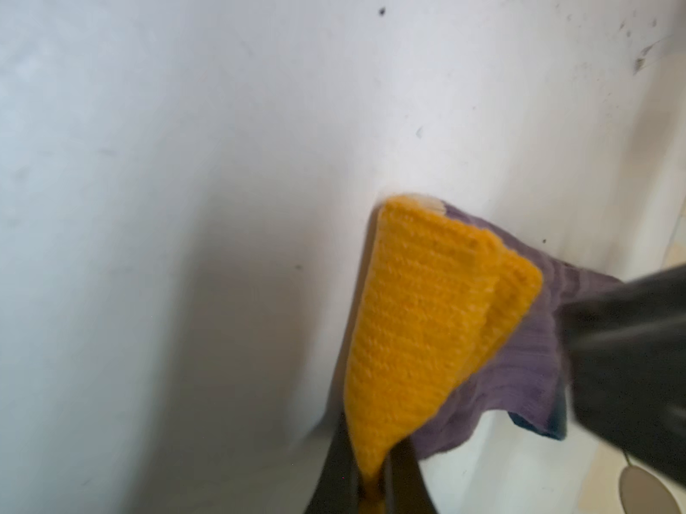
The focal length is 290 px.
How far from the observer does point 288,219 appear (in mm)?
71

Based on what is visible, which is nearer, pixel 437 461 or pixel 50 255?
pixel 50 255

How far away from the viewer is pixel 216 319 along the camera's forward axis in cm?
6.8

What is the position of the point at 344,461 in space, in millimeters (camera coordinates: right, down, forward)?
(1, 44, 68)

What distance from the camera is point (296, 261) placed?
0.075 metres

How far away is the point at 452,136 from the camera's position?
3.61 inches

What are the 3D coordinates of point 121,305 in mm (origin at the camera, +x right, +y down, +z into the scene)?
(-41, 8, 57)

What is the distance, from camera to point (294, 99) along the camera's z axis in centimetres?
6.3

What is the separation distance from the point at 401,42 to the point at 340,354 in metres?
0.085

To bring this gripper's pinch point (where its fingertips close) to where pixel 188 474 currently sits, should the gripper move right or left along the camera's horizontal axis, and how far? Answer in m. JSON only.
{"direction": "left", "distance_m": 0.044}

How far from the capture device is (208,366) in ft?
0.230

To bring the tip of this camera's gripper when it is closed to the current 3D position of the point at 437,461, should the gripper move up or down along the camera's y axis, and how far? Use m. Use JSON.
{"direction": "down", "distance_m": 0.049}

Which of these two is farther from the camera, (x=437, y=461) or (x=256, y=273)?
(x=437, y=461)

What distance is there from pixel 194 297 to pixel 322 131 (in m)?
0.045

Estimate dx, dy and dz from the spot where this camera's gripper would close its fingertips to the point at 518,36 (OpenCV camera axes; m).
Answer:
(0.057, -0.124, 0.003)

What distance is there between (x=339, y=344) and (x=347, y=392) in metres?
0.016

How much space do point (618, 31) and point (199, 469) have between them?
265 mm

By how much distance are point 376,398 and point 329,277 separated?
3.2 cm

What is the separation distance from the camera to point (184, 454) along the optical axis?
0.237 feet

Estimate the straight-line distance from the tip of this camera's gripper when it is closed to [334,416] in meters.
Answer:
0.009

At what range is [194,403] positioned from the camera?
7.1 cm

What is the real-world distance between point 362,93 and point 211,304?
59 millimetres

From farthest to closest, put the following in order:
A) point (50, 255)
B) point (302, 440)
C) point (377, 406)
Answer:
1. point (302, 440)
2. point (377, 406)
3. point (50, 255)

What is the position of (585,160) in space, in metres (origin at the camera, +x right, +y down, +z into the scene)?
(0.149, -0.055, 0.163)

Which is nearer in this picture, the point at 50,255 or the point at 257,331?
the point at 50,255

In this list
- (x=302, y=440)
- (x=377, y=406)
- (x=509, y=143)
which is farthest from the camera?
(x=509, y=143)

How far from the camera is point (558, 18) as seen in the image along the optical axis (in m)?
0.111
